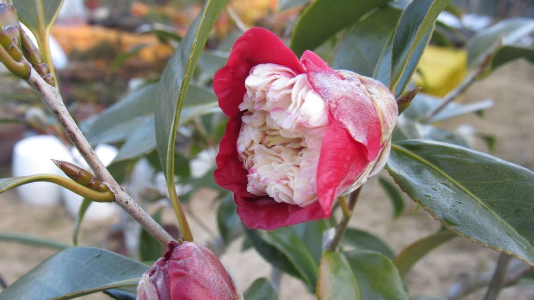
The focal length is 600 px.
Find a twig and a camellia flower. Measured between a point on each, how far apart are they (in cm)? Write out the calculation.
Twig: pixel (91, 158), depth ~ 18.5 cm
Camellia flower: pixel (296, 131), depth ~ 17.5 cm
Gap in the image plane ~ 6.3 cm
Depth gap = 18.5 - 17.5 = 1.0 cm
Straight-line distance = sqrt(gap in the image plane**2 + depth gap**2) = sqrt(6.3**2 + 1.0**2) = 6.4 cm
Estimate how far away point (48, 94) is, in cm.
18.3
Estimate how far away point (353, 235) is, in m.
0.277
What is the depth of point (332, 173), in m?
0.171
